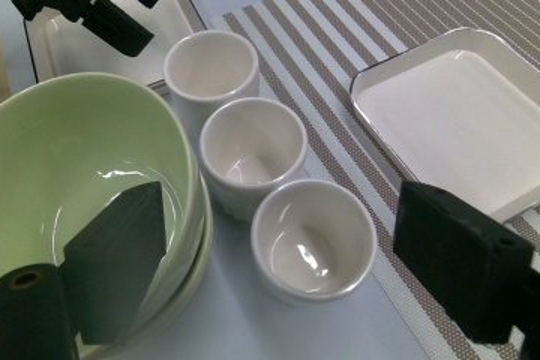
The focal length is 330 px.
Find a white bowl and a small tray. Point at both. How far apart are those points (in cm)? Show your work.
White bowl: at (312, 224), depth ≈ 21.7 cm
Small tray: at (462, 113), depth ≈ 26.9 cm
Difference across the image ≈ 15.9 cm
Depth difference = 26.9 - 21.7 = 5.2 cm
Straight-line distance = √(difference across the image² + depth difference²) = √(15.9² + 5.2²) = 16.7 cm
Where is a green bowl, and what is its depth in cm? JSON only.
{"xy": [83, 138], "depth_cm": 17.8}
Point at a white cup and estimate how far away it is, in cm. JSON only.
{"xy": [252, 143], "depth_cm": 23.6}
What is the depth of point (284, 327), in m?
0.207
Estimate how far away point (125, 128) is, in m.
0.172
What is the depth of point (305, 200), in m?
0.189
